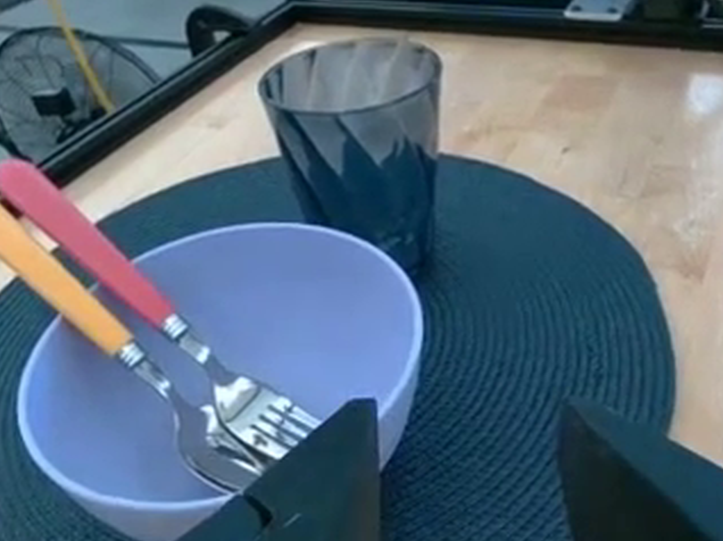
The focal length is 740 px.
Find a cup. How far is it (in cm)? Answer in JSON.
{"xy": [380, 130], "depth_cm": 33.2}
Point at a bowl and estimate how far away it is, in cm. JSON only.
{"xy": [289, 294], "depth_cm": 32.2}
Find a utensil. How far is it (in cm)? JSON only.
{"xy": [214, 455], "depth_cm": 27.6}
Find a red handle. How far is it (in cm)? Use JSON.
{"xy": [21, 182], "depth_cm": 29.7}
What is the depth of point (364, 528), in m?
0.09
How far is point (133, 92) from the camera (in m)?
1.65
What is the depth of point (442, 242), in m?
0.42
